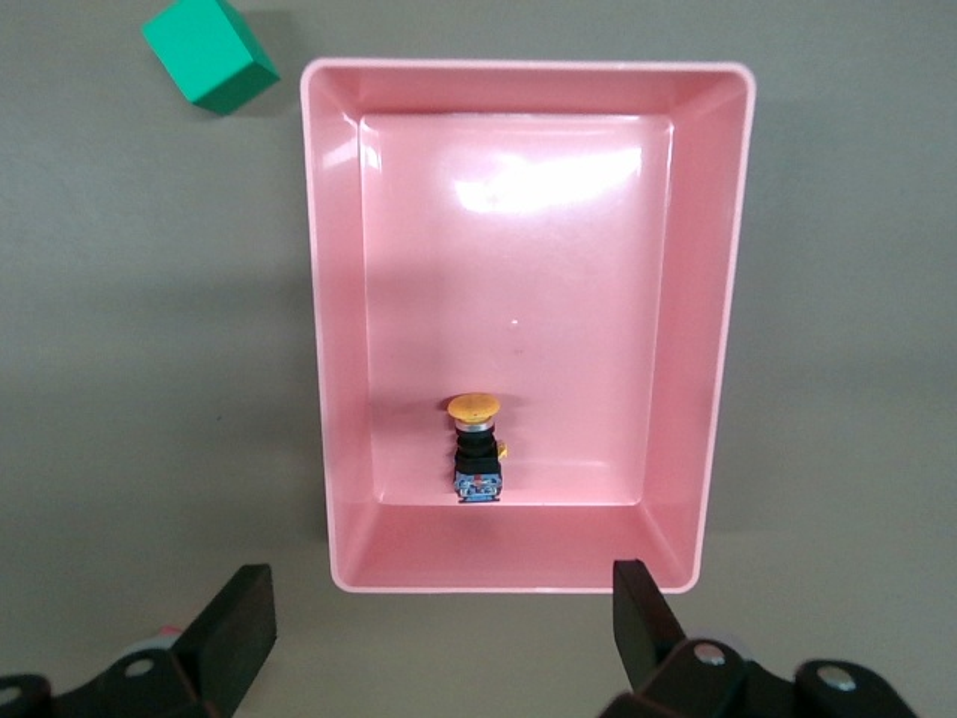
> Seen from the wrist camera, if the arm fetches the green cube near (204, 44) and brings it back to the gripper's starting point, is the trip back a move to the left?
No
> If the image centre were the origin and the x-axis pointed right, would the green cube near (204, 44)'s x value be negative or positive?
Negative
